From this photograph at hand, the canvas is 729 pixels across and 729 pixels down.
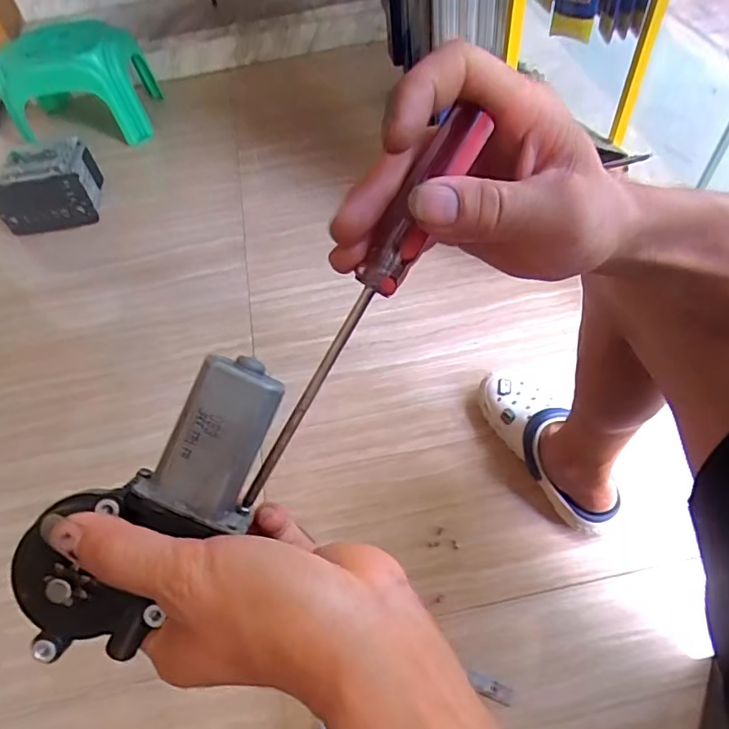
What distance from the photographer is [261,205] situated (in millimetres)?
1110

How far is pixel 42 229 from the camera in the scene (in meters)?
1.111

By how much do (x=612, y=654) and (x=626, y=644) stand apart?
2.2cm

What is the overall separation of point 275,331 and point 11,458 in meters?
0.475

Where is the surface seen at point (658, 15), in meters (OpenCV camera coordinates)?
(0.472, -0.560, 0.847)

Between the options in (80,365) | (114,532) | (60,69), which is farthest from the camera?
(60,69)

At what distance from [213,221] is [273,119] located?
277mm

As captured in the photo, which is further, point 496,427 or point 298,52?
point 298,52

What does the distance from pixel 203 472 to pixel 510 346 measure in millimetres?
750

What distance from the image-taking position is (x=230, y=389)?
22.0 centimetres

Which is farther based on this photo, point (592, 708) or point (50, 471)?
point (50, 471)

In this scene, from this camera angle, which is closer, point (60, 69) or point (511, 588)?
point (511, 588)

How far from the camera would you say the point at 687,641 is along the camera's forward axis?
0.652m

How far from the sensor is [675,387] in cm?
47.9

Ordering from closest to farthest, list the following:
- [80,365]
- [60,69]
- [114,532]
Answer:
[114,532], [80,365], [60,69]

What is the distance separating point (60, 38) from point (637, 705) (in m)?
1.420

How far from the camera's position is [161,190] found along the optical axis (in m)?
1.182

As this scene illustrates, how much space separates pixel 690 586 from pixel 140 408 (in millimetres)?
843

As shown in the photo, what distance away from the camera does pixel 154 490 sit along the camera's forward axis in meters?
0.220

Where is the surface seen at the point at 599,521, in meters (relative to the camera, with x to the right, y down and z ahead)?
(0.312, 0.208, 0.699)

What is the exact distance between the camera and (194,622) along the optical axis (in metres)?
0.195

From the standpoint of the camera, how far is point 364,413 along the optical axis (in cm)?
86.4

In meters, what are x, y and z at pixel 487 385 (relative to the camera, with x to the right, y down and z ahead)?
(0.188, 0.032, 0.805)
